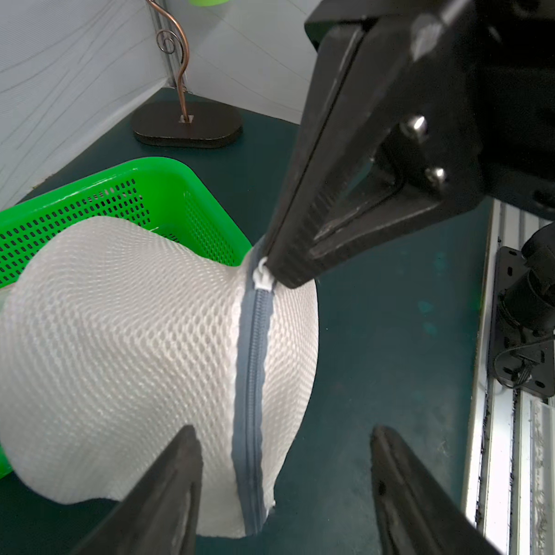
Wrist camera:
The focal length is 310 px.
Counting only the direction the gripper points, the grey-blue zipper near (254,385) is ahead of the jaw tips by 11mm.
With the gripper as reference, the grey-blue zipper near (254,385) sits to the left.
